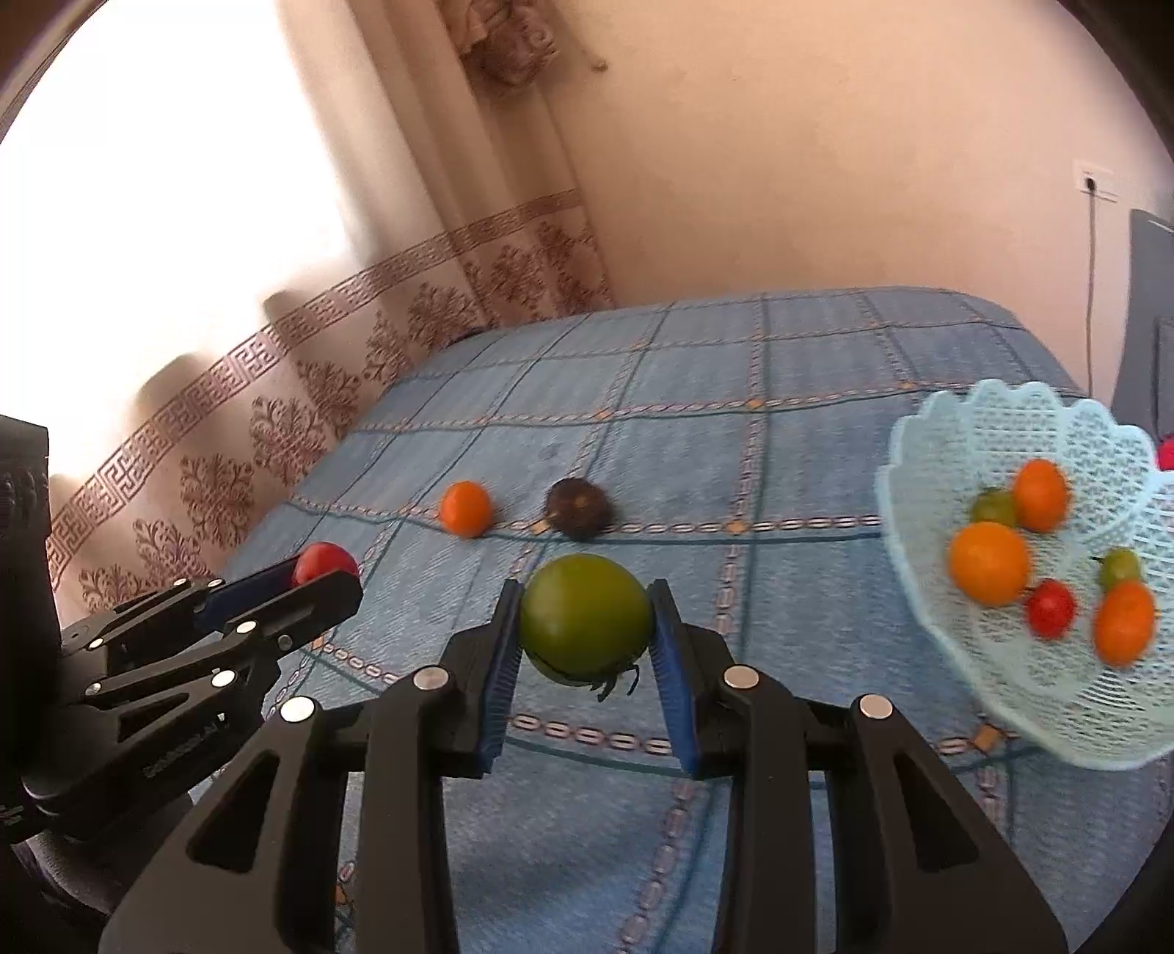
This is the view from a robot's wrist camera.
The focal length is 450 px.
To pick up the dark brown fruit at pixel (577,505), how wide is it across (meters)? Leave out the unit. 0.04
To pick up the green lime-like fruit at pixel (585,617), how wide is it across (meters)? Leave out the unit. 0.03
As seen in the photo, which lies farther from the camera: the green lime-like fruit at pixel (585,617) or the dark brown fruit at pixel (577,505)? dark brown fruit
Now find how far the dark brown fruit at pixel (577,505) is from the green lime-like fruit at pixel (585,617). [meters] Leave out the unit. 0.17
